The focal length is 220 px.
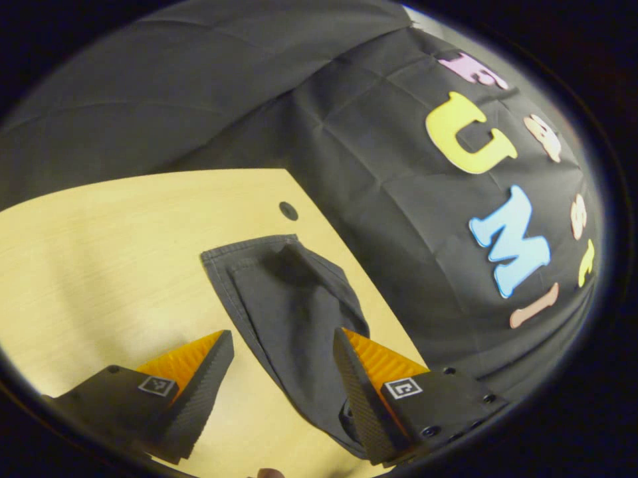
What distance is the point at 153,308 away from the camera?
17.8 cm

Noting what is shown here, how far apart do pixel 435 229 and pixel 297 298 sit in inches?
22.24

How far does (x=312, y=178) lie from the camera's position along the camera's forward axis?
86.8cm

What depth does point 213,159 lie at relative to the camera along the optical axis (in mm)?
1119

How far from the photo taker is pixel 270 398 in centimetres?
20.8

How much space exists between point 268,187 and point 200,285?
376 mm

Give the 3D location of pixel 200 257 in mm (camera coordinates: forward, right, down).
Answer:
(274, -173, 31)

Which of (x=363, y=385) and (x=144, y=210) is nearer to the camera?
(x=363, y=385)

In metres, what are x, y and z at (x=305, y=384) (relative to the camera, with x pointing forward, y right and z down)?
(0.246, -0.010, 0.247)

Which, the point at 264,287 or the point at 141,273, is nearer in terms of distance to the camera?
the point at 141,273

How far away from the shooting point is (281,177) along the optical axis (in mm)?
636

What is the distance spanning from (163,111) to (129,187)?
0.617 m

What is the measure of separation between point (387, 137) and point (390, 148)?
2.14 inches

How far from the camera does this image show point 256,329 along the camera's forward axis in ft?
0.865

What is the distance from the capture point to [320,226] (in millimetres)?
616

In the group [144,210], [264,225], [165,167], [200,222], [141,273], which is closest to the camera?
[141,273]

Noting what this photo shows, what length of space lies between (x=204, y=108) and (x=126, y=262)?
0.885 metres

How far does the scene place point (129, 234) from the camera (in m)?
0.199

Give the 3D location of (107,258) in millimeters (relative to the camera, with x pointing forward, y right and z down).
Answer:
(158, -255, 27)

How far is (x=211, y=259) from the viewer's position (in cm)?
28.0

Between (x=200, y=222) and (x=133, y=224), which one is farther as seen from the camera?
(x=200, y=222)

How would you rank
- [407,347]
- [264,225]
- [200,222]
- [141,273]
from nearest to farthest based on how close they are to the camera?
[141,273] < [200,222] < [264,225] < [407,347]

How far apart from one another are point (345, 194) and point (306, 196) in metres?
0.194
